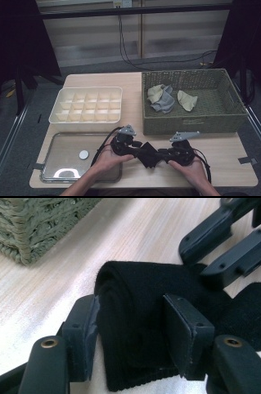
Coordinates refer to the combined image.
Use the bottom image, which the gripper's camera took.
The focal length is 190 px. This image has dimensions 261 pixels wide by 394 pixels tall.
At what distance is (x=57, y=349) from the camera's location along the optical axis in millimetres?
62

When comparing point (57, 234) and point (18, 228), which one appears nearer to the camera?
point (18, 228)

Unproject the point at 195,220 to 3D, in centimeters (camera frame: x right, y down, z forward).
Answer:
(6.8, -8.1, 21.5)

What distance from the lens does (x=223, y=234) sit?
0.14 meters

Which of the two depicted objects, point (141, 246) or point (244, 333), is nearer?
point (244, 333)

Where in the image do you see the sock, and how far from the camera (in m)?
(136, 293), 0.094 m

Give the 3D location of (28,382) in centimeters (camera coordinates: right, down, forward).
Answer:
(-2.7, 2.3, 4.9)

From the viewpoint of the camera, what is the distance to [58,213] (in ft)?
0.39

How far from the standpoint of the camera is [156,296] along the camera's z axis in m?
0.10

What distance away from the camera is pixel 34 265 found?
12.5 cm

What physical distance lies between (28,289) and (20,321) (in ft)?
0.07

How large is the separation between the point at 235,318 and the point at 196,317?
0.097 feet

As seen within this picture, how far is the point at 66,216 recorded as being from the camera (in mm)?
132

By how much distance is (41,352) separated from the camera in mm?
61

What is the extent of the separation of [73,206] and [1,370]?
0.11 m

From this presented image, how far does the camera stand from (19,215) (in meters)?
0.09

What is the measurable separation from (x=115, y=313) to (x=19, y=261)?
7.3 cm
